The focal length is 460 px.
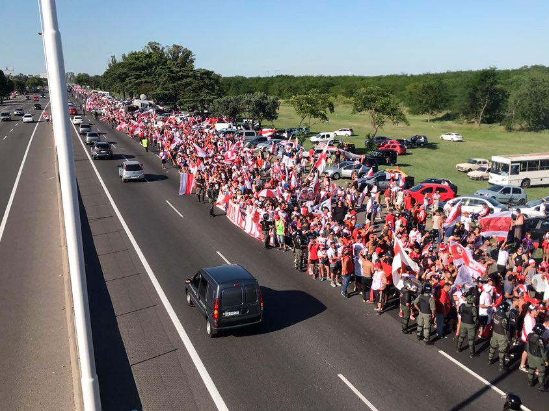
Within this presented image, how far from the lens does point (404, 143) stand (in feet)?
186

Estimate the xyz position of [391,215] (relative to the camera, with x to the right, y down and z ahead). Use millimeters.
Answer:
(5447, 483, 21268)

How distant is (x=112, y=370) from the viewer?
11.3m

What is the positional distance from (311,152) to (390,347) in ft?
75.9

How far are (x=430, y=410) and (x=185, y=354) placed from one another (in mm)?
6087

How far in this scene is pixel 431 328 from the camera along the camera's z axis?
12.8m

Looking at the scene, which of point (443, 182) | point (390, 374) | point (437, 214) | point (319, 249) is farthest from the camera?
point (443, 182)

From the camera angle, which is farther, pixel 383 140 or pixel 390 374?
pixel 383 140

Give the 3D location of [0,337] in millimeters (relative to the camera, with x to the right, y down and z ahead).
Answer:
(-7420, 3588, 12902)

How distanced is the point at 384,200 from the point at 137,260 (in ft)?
54.8

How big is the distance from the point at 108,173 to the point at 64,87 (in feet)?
108

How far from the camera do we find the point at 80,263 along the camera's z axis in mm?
6839

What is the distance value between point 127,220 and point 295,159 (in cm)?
1337

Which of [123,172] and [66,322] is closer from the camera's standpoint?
[66,322]

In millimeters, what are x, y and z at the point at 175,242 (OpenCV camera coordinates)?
(-4420, 1667, 20997)

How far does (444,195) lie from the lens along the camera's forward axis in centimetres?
2770

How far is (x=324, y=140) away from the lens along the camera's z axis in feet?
185

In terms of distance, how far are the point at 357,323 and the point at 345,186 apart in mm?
21515

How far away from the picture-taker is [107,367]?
1148 centimetres

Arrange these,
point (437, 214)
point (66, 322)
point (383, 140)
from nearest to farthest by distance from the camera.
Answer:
point (66, 322), point (437, 214), point (383, 140)

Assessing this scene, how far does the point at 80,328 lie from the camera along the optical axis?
6.95 m

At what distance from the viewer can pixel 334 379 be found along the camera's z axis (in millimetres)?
10922

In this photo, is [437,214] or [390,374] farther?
[437,214]
